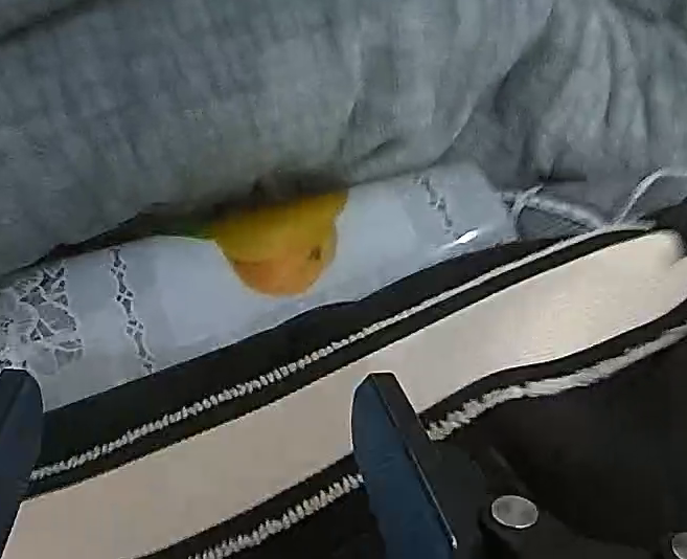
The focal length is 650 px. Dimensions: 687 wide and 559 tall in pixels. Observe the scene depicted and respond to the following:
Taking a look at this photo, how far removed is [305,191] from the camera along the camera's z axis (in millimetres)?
238

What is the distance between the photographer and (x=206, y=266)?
0.772 ft

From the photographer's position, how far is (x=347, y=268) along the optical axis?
22.9 centimetres

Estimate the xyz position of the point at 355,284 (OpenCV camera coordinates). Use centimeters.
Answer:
(0.4, 0.2, 22.7)

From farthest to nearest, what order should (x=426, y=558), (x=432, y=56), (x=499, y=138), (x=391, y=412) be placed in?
1. (x=499, y=138)
2. (x=432, y=56)
3. (x=391, y=412)
4. (x=426, y=558)

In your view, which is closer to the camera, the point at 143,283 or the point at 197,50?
the point at 197,50

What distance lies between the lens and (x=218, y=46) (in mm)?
187

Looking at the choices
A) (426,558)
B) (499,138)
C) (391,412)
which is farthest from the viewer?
(499,138)

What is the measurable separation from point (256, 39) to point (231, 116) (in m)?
0.026

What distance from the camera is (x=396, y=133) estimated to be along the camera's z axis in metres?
0.225

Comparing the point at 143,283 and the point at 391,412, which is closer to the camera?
the point at 391,412

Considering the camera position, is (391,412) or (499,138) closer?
(391,412)

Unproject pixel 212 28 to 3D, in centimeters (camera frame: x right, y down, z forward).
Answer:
(-3.8, -7.6, 18.5)

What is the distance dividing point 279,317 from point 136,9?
0.113 metres

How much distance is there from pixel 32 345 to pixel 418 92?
0.565 ft

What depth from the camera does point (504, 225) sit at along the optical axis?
23.1cm

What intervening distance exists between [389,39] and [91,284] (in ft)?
0.473

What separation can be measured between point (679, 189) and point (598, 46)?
6.0 centimetres

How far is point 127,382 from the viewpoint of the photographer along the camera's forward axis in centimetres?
20.0

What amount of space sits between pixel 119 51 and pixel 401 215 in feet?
0.374

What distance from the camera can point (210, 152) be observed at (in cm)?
20.7

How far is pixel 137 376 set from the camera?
220mm

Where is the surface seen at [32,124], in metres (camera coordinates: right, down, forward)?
(-0.097, -0.049, 0.182)
